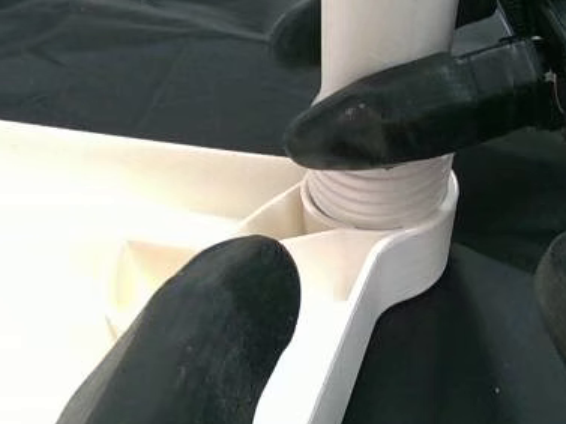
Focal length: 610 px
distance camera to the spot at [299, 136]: 17.2 centimetres
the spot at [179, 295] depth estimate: 7.7 centimetres
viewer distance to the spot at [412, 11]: 15.3 centimetres
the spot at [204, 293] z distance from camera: 7.8 centimetres
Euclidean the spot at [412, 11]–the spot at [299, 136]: 4.6 centimetres
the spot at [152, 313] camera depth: 7.5 centimetres
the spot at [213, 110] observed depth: 31.3 centimetres
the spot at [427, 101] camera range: 14.8 centimetres
